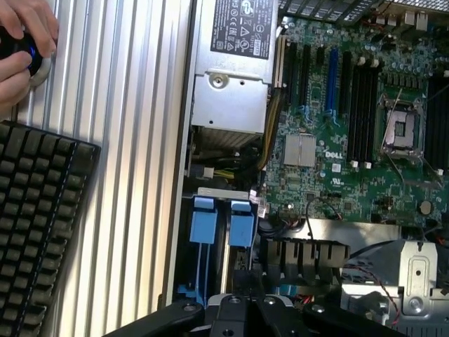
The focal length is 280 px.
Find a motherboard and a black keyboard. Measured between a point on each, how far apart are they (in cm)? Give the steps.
Motherboard: at (362, 140), depth ≈ 39.4 cm
Black keyboard: at (47, 168), depth ≈ 33.6 cm
Difference in the image plane ≈ 41.7 cm
Depth difference = 39.4 - 33.6 = 5.8 cm
Distance = √(difference in the image plane² + depth difference²) = √(41.7² + 5.8²) = 42.1 cm
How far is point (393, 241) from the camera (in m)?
0.33
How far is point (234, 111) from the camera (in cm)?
23.1
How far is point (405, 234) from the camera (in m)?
0.42
